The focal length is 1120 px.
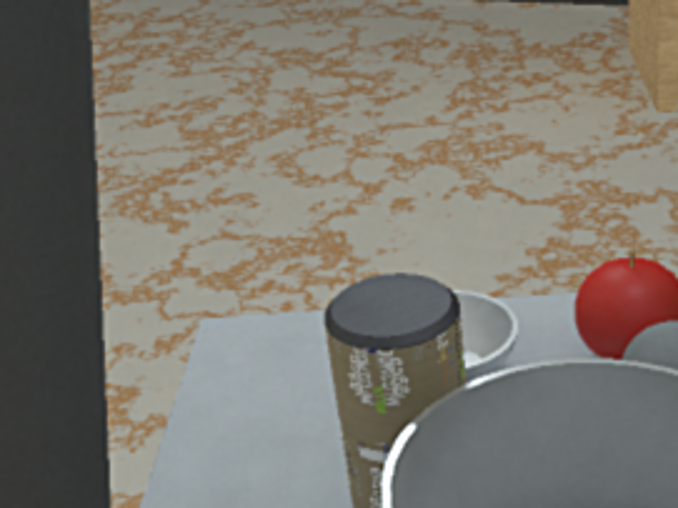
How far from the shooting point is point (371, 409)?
528 millimetres

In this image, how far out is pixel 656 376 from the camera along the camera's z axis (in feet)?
1.668

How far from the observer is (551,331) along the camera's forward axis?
2.354 feet

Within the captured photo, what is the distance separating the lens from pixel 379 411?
0.527 m

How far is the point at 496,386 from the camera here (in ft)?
1.706

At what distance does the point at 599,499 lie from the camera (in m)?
0.554
